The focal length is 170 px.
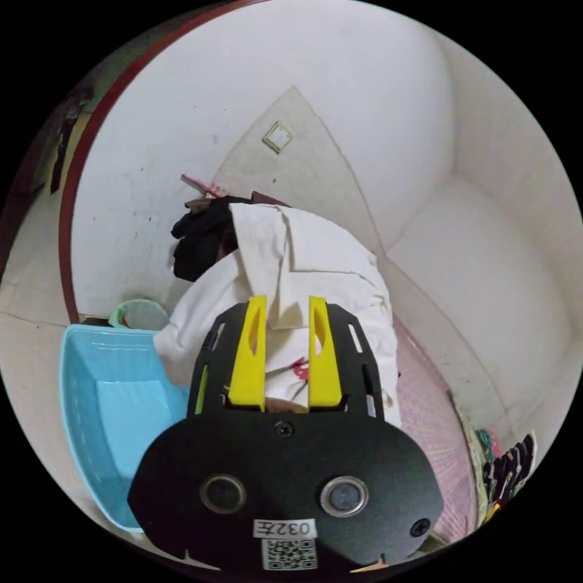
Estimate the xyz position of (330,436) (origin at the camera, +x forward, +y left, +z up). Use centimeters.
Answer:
(4.4, -1.2, -4.5)

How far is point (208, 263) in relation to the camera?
0.846 feet

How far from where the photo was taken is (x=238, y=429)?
45 millimetres

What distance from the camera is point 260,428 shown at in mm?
46

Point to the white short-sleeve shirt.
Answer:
(304, 261)

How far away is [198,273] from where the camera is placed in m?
0.268

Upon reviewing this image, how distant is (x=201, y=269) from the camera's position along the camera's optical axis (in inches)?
10.35

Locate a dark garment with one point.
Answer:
(197, 243)

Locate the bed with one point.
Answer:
[425,412]

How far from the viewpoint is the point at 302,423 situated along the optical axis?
1.89 inches

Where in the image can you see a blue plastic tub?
(115, 412)

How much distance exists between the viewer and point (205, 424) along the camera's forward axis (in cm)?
4.5

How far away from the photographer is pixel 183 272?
27.5 cm

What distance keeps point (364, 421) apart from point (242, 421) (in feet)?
0.138

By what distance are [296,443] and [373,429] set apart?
27 mm

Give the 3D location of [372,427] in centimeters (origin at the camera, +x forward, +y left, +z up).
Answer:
(4.5, -2.7, -4.5)
